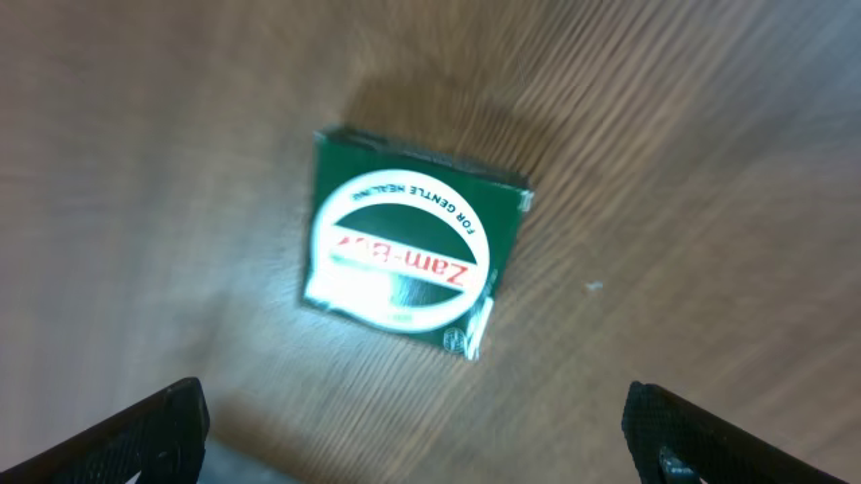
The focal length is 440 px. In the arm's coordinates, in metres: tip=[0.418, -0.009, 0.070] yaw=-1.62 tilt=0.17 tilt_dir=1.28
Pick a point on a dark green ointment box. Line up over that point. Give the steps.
Dark green ointment box: pixel (420, 213)
Going straight down, the gripper lands at: (462, 253)
Gap right in the image ≈ -0.012 m
Gap up in the image ≈ 0.023 m
Image right, in the arm's axes = (cos(yaw), sin(yaw)) = (cos(-1.62), sin(-1.62)) = (-0.049, -0.999)
Image up, in the arm's axes = (-sin(yaw), cos(yaw)) = (0.999, -0.049)
Move = gap right * image right + gap up * image up = -0.012 * (-0.049, -0.999) + 0.023 * (0.999, -0.049) = (0.024, 0.011) m
New position = tip + move = (0.418, -0.009) + (0.024, 0.011) = (0.442, 0.002) m
Length of the move = sqrt(0.024^2 + 0.011^2) = 0.026 m
Lined up to begin with (within 0.02 m)? 0.026 >= 0.02, so no
